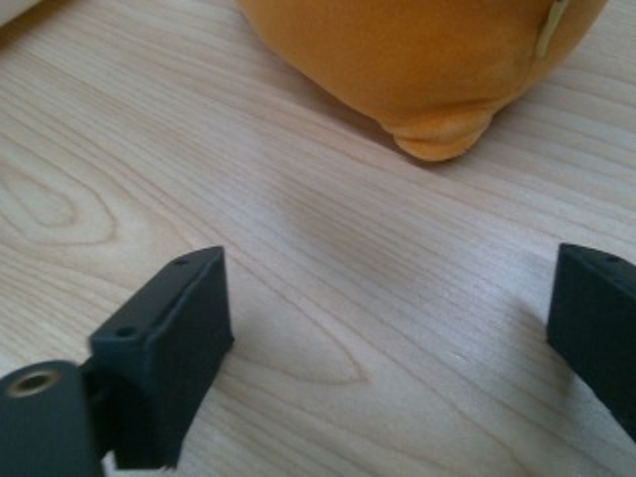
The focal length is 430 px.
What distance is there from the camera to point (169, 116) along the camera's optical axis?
0.148m

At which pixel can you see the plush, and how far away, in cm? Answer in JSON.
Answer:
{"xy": [418, 60], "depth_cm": 9.6}

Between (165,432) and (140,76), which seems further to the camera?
(140,76)

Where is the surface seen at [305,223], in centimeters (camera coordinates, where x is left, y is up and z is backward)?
(0.3, 0.4, -12.4)

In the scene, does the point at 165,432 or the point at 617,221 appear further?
the point at 617,221

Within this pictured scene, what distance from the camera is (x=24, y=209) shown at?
0.437 feet

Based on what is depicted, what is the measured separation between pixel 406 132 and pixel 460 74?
0.024 metres

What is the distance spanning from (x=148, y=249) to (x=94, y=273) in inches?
0.59

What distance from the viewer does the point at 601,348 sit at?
0.071 meters

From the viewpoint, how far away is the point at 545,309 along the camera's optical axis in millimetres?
106

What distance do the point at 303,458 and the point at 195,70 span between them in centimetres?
13.2

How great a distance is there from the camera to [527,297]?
0.108m

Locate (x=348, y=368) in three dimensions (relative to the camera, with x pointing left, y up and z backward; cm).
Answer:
(-0.8, -3.1, -10.4)

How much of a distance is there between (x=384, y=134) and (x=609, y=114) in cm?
7.6

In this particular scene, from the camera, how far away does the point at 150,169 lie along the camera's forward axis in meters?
0.137

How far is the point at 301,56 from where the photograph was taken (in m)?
0.114

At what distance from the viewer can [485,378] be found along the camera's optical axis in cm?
10.0

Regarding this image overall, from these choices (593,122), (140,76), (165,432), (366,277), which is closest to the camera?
(165,432)
